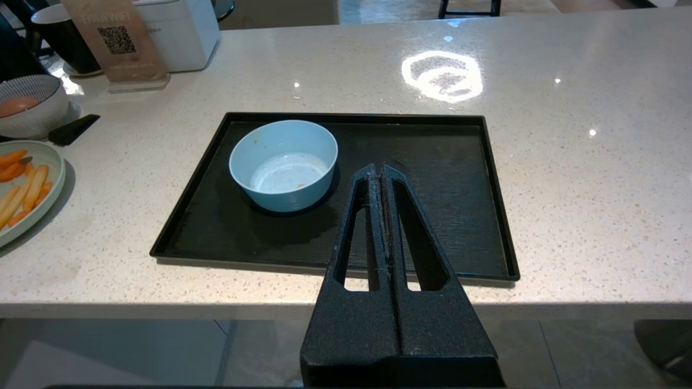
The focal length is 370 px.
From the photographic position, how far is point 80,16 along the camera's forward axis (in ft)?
1.808

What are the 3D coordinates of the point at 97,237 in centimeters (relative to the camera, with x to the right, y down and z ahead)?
(-28.5, 5.0, 41.8)

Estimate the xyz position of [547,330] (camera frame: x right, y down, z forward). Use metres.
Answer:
(0.633, 0.427, 1.139)

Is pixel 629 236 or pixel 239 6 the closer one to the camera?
pixel 629 236

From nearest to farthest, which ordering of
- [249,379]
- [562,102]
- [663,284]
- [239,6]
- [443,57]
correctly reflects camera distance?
1. [663,284]
2. [562,102]
3. [443,57]
4. [249,379]
5. [239,6]

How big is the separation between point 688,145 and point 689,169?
0.170 feet

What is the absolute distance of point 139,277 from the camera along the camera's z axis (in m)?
0.381

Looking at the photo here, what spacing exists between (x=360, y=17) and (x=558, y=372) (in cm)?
255.2

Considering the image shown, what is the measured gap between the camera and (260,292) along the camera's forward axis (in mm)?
362

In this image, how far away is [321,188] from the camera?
404 mm

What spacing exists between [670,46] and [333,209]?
0.693 m

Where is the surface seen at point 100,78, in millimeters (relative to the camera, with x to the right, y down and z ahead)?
(-445, -210, 661)

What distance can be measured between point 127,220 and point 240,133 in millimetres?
183

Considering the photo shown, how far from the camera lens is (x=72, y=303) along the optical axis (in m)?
0.365

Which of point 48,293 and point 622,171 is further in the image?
point 622,171

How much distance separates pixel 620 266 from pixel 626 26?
0.585 metres

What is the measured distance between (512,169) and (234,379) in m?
1.026

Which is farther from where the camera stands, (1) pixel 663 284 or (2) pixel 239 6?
(2) pixel 239 6

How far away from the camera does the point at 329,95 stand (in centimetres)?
59.0

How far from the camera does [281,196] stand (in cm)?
37.7

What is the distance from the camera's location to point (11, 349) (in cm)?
43.7

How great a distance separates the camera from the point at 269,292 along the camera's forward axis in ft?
1.189

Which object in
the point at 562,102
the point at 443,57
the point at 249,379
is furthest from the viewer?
the point at 249,379
